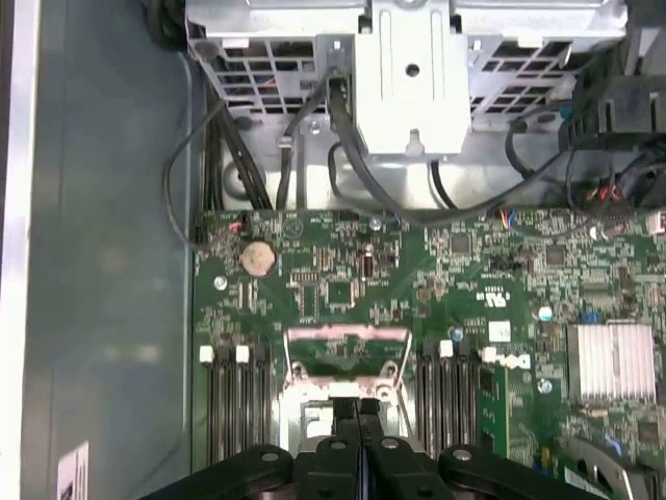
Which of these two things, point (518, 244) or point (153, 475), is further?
point (518, 244)

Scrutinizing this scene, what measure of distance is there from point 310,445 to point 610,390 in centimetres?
21.1

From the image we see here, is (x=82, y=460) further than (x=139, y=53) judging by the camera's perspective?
No

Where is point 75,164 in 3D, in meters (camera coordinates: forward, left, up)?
(0.131, 0.082, 0.029)

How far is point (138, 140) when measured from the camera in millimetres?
183

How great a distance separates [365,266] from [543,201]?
126mm

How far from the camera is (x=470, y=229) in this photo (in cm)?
25.3

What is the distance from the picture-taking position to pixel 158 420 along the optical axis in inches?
8.09

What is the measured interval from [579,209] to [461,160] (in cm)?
7.6

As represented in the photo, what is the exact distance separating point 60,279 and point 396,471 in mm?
110

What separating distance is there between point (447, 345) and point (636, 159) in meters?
0.15

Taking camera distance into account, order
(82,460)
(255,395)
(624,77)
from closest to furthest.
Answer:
(82,460) < (624,77) < (255,395)

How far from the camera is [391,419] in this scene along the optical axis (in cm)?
24.2

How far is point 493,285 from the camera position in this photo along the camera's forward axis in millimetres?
250

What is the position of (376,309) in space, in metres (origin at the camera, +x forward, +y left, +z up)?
(0.249, -0.027, -0.033)

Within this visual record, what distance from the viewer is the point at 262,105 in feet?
0.82

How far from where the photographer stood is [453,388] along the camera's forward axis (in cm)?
24.2

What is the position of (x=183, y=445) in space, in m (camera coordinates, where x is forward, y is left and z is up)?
(0.235, 0.084, -0.109)

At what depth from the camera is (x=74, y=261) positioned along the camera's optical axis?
13.1 centimetres

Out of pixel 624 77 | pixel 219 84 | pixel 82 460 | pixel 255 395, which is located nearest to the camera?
pixel 82 460

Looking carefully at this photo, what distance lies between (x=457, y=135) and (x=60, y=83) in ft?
0.47

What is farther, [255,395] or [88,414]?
[255,395]

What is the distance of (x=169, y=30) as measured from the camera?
0.20 meters
